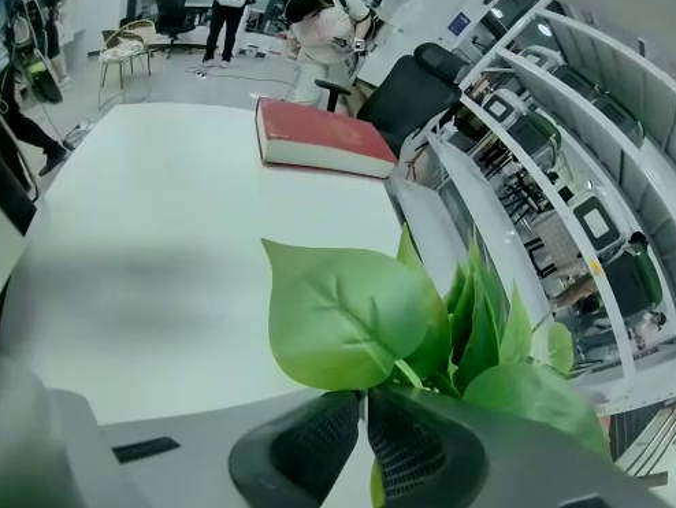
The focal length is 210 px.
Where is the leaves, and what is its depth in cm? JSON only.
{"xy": [360, 319], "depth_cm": 9.2}
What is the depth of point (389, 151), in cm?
41.3
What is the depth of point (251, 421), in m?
0.164
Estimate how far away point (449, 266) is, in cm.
155.0
